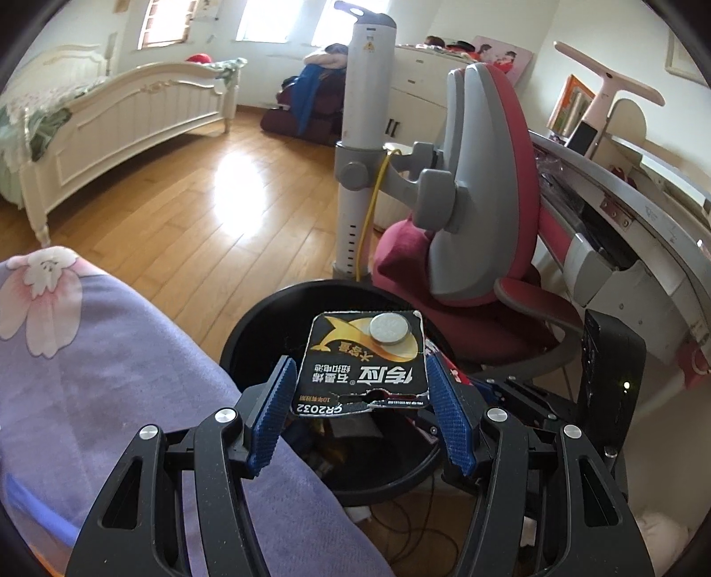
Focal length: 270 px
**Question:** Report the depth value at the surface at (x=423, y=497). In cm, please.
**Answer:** 54.3 cm.

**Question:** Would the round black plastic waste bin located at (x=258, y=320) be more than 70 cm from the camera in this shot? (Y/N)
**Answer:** N.

